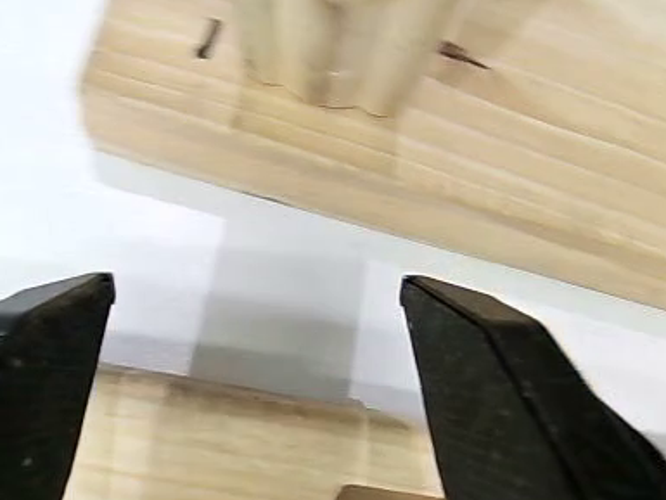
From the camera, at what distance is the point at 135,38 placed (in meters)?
0.121

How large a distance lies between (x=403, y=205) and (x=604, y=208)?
51 mm

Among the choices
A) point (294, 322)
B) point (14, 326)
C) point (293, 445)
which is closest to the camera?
point (14, 326)

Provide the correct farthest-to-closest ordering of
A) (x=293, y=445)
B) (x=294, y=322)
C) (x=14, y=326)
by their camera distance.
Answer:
(x=294, y=322) > (x=293, y=445) > (x=14, y=326)

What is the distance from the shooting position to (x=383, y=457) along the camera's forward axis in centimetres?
11.7

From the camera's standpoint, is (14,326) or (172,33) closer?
(14,326)

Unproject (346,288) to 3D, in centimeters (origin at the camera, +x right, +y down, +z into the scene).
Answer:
(0.4, 1.1, 14.5)

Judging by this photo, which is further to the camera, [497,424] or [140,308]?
[140,308]

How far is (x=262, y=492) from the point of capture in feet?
0.353

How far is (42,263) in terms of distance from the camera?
125 mm

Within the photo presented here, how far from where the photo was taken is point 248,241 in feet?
0.463

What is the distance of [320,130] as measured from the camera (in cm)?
12.9

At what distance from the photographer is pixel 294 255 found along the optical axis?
0.144 m

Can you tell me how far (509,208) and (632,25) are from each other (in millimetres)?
76

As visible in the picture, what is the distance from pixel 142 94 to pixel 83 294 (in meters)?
0.057

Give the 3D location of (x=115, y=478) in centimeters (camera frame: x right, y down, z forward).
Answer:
(-4.4, 4.6, 10.2)

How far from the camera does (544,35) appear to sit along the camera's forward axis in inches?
6.09

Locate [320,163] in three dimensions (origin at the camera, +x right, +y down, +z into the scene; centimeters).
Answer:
(-0.3, -2.1, 12.7)

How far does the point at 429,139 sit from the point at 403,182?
14 millimetres

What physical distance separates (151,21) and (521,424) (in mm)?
116

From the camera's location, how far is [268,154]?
5.02 inches

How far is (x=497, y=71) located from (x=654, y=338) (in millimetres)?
89

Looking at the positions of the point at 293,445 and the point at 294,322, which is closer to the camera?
the point at 293,445
